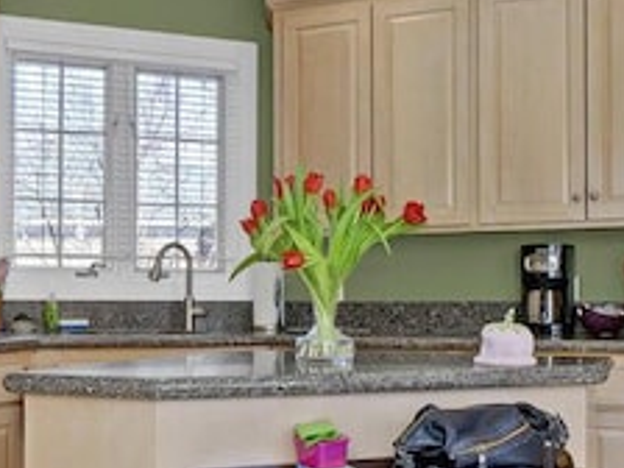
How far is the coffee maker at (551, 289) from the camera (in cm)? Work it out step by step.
Edges: (550, 242), (550, 338)
Physical size ≈ 39.4 cm
Apparent size = 338 - 242 = 96 px
Focal length ≈ 950 px
Depth = focal length * physical size / apparent size = 950 * 39.4 / 96 = 389.9 cm
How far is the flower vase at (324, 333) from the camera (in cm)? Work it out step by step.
Edges: (318, 302), (318, 372)
Physical size ≈ 15.8 cm
Apparent size = 372 - 302 = 70 px
Depth = focal length * physical size / apparent size = 950 * 15.8 / 70 = 214.4 cm
